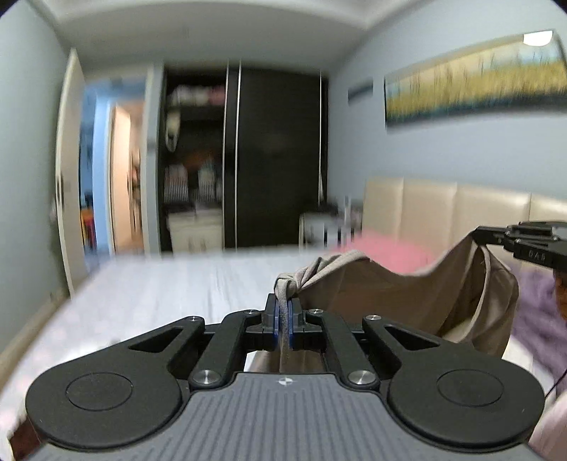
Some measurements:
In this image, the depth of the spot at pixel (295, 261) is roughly 169.2 centimetres.
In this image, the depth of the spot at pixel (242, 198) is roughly 258.0 centimetres.
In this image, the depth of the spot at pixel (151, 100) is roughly 205.6 centimetres.
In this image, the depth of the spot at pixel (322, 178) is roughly 281.6 centimetres.
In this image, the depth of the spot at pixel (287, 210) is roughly 274.0 centimetres.
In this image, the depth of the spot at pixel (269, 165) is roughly 259.8 centimetres.
